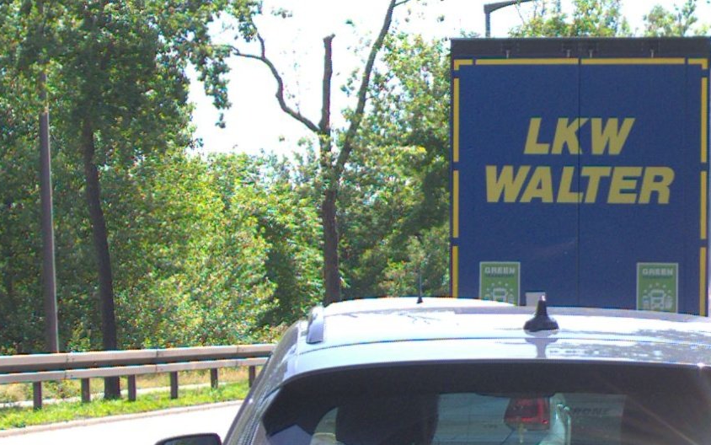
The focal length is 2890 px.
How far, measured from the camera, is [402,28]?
5106cm

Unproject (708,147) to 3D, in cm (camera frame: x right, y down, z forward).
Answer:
(341, -72, 2791)

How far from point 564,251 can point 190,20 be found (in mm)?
10902

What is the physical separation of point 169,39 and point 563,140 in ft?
36.8

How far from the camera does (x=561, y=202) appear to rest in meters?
28.2

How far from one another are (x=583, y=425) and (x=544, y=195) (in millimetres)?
22885

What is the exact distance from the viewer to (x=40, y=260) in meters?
53.8

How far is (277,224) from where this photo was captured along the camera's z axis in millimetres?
61232

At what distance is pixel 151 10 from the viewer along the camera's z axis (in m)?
37.2

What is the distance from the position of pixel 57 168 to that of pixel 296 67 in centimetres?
491

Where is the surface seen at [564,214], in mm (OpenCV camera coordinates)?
(2043, -80, 28152)

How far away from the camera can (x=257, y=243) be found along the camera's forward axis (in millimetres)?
60879

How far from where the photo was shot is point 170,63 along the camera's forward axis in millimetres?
39050

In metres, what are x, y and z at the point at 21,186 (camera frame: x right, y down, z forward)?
(-5.98, -0.64, 51.96)

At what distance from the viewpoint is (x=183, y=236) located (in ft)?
174

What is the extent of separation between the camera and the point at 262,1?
133 feet

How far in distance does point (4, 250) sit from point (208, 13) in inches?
512
